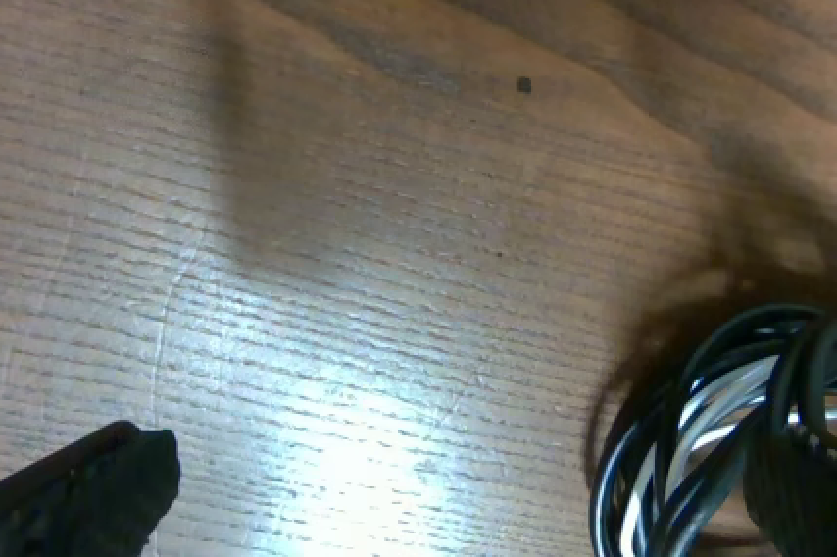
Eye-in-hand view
how much do we shift the wrist sideways to center the fingers on the coil at (812,385)
Options: 74 mm to the right | 74 mm to the left
74 mm to the right
how far do I still have to push forward to be even with the coil at (812,385)
Options: 35 mm | 22 mm
35 mm
